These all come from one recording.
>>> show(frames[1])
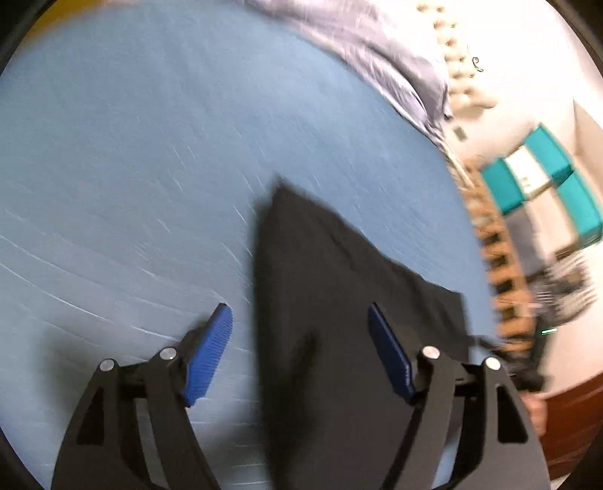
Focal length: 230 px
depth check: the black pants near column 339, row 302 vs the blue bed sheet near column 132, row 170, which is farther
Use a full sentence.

Given the black pants near column 339, row 302 and the blue bed sheet near column 132, row 170, the farther one from the lens is the black pants.

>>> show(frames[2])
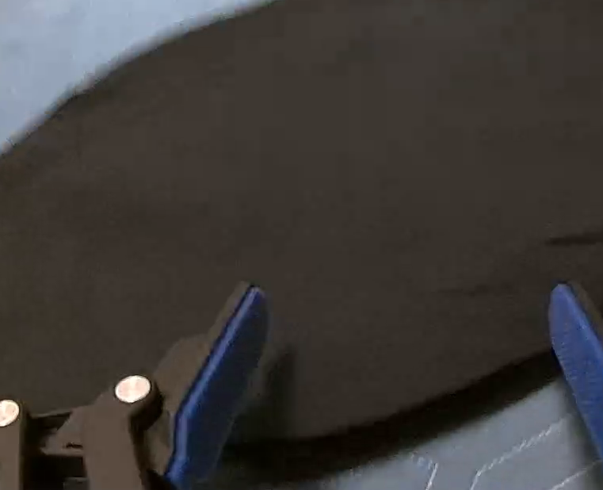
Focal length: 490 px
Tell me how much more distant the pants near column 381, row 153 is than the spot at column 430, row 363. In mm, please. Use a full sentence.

Seen from the camera, the pants near column 381, row 153 lie further off than the spot at column 430, row 363 by about 43 mm.

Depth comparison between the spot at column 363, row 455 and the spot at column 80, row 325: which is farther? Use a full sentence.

Of the spot at column 363, row 455 and the spot at column 80, row 325, the one farther from the camera is the spot at column 80, row 325.

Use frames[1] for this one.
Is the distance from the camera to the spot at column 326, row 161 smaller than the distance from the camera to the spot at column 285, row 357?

Nope

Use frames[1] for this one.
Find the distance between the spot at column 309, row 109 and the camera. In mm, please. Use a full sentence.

Looking through the camera, the spot at column 309, row 109 is about 244 mm away.

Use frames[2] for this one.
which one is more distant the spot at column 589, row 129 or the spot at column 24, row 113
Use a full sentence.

Between the spot at column 589, row 129 and the spot at column 24, row 113, the one lying at greater depth is the spot at column 24, row 113.

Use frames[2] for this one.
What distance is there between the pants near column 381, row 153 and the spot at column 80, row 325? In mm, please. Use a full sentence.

Between the pants near column 381, row 153 and the spot at column 80, row 325, the distance is 130 mm.

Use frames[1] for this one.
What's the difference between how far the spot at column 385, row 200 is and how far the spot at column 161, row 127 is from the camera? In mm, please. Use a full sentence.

Compared with the spot at column 161, row 127, the spot at column 385, row 200 is farther from the lens by 147 mm.

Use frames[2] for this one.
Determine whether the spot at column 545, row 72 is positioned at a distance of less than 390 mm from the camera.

Yep

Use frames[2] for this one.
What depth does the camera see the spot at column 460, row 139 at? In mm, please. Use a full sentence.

The spot at column 460, row 139 is at a depth of 159 mm.

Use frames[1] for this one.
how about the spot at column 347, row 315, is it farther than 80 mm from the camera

Yep

